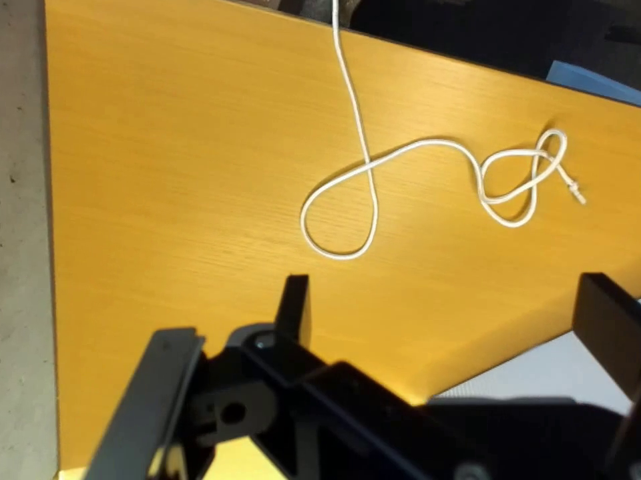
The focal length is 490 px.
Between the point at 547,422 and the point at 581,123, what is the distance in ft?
1.686

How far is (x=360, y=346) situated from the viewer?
2.191ft

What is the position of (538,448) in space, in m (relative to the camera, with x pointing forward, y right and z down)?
(0.080, 0.037, 0.035)

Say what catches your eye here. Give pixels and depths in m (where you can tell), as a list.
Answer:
- lace (368, 164)
- table (165, 166): 0.566 m
- bin (532, 370): 0.636 m

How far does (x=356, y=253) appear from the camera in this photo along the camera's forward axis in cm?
59.7

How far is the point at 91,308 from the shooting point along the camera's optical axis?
2.188 ft

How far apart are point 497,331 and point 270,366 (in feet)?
1.977

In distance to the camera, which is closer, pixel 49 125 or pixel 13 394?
pixel 49 125

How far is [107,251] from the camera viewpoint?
0.624 m

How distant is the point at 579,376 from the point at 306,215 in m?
0.391

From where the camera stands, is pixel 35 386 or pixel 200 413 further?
pixel 35 386

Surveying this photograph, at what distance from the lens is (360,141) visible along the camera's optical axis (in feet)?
1.754

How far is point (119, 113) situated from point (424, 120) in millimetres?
326

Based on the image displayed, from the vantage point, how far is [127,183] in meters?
0.579

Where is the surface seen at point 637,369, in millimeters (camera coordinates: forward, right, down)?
(120, 82, 33)

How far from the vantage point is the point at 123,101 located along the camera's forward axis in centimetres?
53.8

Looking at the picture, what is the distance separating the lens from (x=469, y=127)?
0.519 meters

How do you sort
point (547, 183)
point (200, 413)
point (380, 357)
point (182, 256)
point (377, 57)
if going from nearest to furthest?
1. point (200, 413)
2. point (377, 57)
3. point (547, 183)
4. point (182, 256)
5. point (380, 357)
